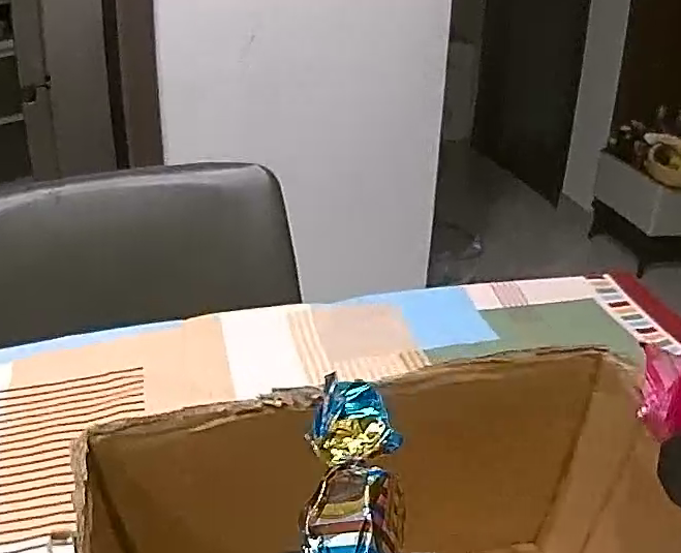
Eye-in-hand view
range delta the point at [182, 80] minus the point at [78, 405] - 0.73m
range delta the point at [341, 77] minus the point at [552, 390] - 1.00m
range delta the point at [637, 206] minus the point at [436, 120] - 0.85m
